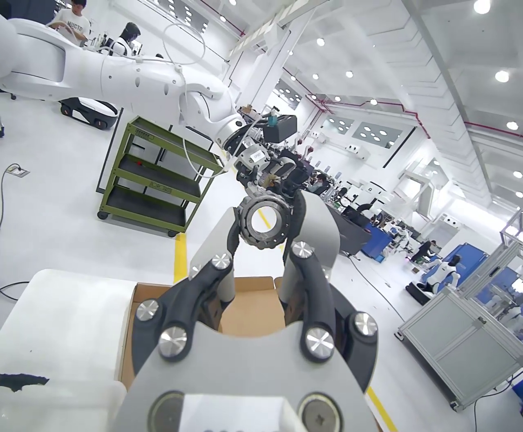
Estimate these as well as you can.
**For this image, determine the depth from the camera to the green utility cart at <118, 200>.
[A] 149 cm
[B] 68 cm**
A

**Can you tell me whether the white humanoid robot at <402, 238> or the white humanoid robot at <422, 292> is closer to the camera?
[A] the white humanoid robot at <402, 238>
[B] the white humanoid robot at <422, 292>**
B

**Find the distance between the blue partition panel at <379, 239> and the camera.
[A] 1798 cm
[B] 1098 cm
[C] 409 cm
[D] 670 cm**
C

